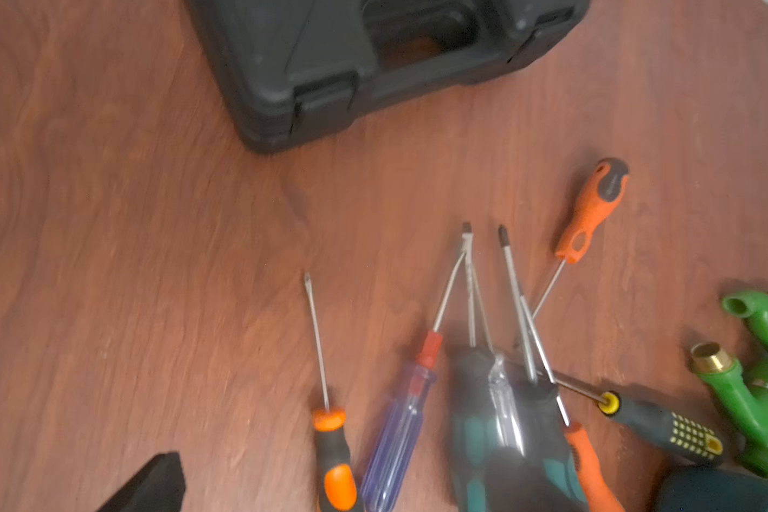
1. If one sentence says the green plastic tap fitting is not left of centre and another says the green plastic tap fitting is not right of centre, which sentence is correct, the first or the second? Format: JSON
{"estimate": "the first"}
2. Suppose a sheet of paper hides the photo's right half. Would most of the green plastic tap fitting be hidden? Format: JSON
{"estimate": "yes"}
